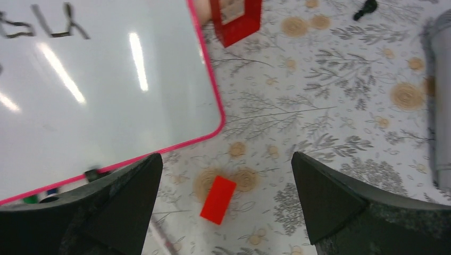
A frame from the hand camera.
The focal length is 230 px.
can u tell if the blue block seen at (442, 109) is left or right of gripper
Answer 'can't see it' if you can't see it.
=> can't see it
